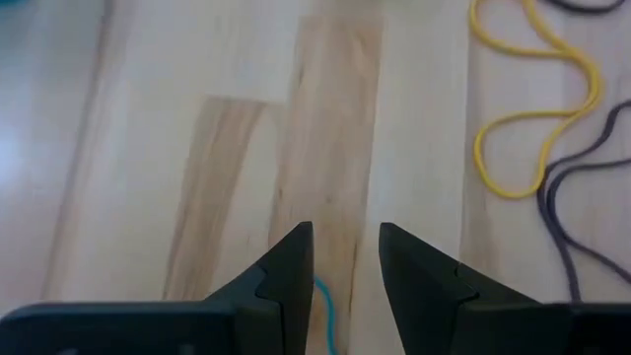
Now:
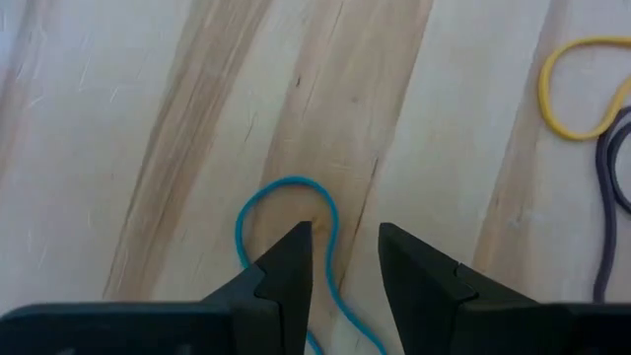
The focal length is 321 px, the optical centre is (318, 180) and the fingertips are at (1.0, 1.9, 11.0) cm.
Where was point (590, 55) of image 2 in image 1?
[509, 129]
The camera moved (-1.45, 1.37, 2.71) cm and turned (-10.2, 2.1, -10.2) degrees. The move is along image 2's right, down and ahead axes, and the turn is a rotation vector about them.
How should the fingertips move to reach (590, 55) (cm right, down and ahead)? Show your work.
Match in image 1: (509, 129)
Lens distortion: small
Without the rotation = (509, 129) rotated by (10.2, -2.1, 10.2) degrees = (511, 105)
Parallax in x = 511 - 590 = -79 px
Pixels from centre = 511 - 318 = 193 px
Depth = (focal length · move right - pixels from centre · move ahead) / parallax = (321 · (-1.45) - 193 · 2.71) / (-79) = (-465.45 - 523.03) / (-79) = -988.48 / (-79) = 12.5 cm
Right of the camera = (x - centre x) · depth / focal length = (590 - 318) · 12.5 / 321 = 10.6 cm
Down from the camera = (y - centre y) · depth / focal length = (55 - 180) · 12.5 / 321 = -4.9 cm
From the fingertips = (right, down, depth) - fingertips = (10.6, -4.9, 12.5) - (1.0, 1.9, 11.0) = (9.6, -6.8, 1.5) cm
Between the fingers? no
